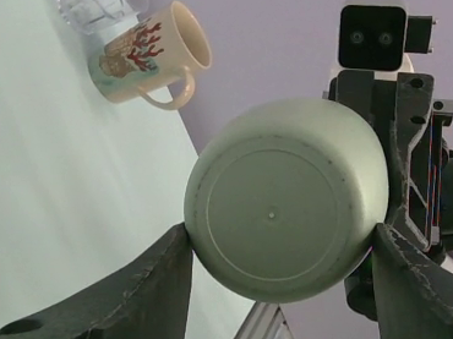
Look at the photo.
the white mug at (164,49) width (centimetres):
15.5
